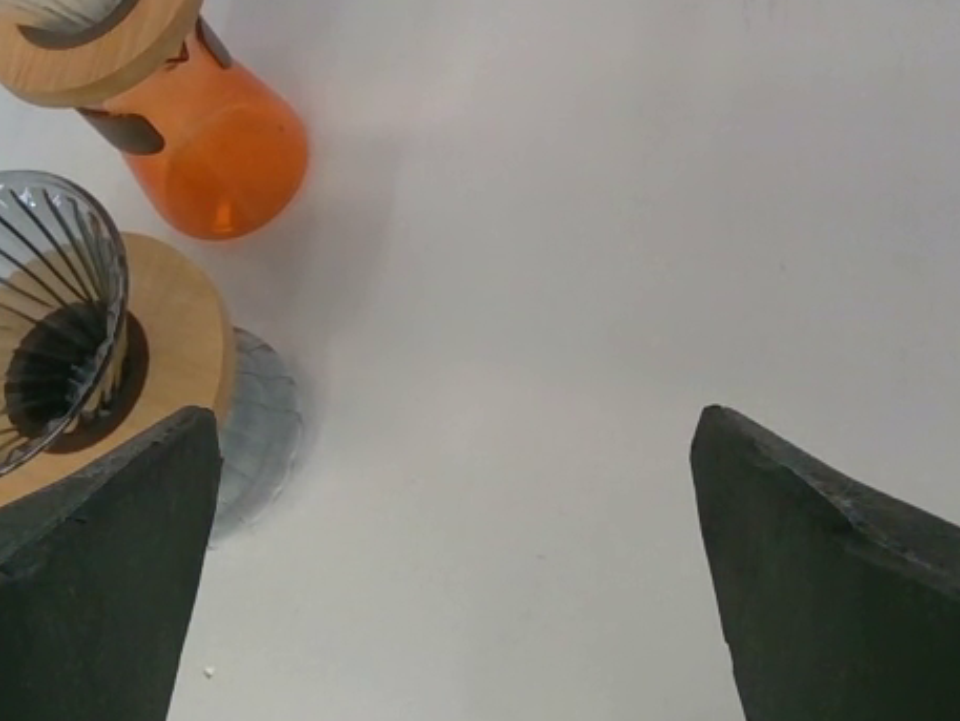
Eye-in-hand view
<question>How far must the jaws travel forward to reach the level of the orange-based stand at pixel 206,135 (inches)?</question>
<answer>9.7 inches.</answer>
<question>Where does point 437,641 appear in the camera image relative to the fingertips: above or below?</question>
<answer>Below.</answer>
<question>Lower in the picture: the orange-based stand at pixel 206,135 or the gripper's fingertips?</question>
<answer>The gripper's fingertips.</answer>
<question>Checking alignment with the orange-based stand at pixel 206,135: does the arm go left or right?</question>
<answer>Left.</answer>
